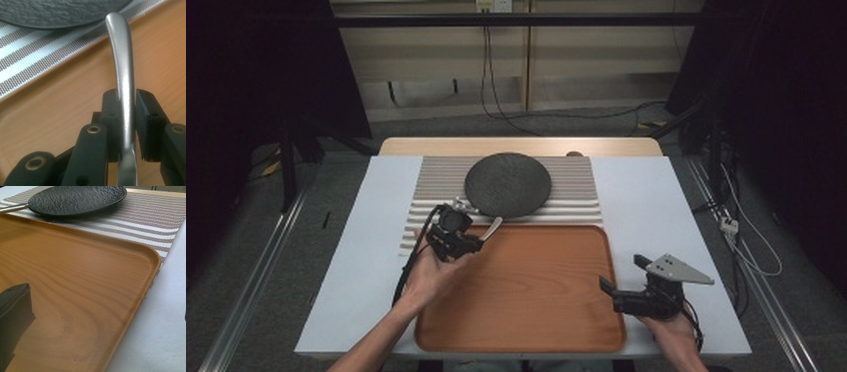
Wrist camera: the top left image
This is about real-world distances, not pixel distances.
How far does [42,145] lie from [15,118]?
0.033 metres

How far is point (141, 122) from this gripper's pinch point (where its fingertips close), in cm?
3.3

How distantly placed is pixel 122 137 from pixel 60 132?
0.073 metres

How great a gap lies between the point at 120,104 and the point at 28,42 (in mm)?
130

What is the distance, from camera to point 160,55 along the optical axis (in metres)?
0.165

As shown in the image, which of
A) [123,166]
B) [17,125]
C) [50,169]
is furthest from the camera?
[17,125]

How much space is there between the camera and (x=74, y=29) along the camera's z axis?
180 mm

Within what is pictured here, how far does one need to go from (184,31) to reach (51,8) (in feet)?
0.466

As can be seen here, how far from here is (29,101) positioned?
0.502ft

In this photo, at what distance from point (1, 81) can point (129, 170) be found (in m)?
0.140

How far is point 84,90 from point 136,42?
0.239ft

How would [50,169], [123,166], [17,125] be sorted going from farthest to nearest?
[17,125]
[123,166]
[50,169]

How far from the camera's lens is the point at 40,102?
0.502 ft

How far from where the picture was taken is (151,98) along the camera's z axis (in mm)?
85

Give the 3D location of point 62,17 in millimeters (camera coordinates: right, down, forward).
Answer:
(-29, -73, 166)

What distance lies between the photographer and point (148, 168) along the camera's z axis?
131mm

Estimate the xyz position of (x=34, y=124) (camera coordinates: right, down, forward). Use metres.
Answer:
(-0.049, 0.027, 0.148)

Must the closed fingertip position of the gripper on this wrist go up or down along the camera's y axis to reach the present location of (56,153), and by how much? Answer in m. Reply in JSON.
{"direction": "down", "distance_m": 0.042}

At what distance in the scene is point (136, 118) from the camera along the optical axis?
0.089m

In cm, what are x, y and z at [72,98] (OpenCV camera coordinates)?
(-1.8, 0.4, 15.4)

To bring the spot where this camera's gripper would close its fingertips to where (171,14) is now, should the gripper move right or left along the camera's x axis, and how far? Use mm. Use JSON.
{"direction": "right", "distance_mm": 66}

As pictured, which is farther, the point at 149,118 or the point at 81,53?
the point at 81,53

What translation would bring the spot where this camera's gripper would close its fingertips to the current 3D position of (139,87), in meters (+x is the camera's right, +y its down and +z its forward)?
(0.022, -0.013, 0.043)

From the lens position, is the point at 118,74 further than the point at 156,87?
No

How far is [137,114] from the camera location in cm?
8.7

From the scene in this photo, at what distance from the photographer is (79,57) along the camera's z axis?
15.8cm

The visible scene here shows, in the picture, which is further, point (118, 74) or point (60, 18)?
point (60, 18)
